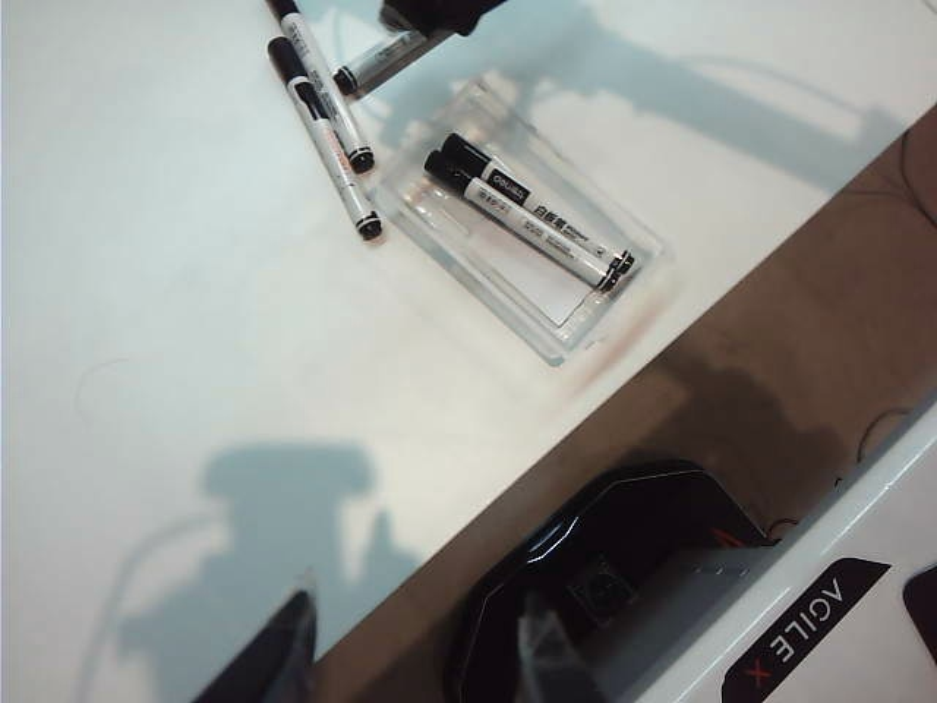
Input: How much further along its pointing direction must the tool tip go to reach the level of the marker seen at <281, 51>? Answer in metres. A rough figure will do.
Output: 0.41
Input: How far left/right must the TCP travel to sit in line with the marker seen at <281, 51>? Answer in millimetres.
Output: left: 124
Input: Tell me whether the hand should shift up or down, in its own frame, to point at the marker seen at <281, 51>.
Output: up
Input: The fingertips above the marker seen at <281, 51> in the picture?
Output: no
